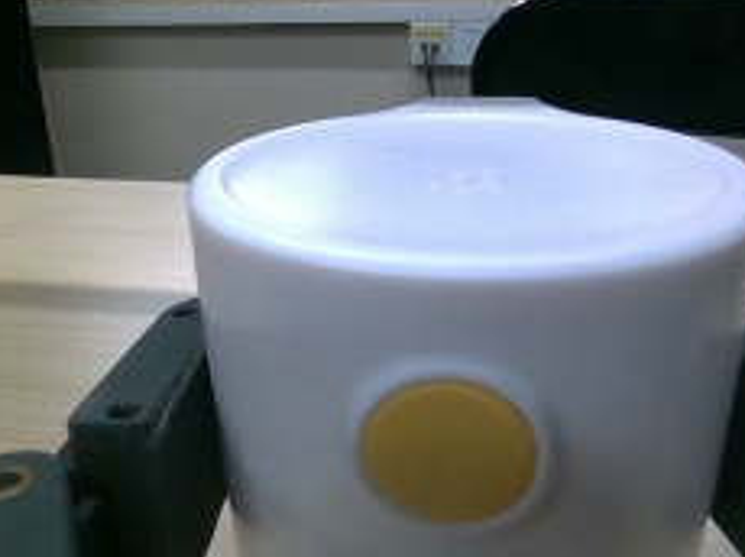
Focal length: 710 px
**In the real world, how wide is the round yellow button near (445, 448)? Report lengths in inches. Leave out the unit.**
0.6

